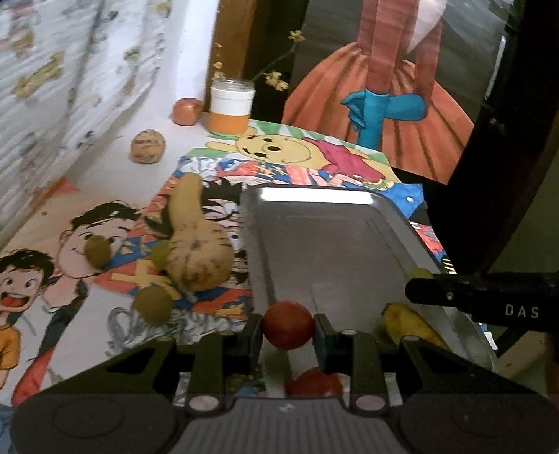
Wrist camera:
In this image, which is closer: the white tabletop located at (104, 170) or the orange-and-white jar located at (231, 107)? white tabletop
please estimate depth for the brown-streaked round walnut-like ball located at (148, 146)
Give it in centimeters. 36.4
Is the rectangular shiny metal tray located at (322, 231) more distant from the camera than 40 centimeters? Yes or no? no
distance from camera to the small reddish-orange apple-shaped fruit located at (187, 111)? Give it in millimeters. 522
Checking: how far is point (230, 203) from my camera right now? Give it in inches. 13.1
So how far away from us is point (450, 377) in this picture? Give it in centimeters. 5.8
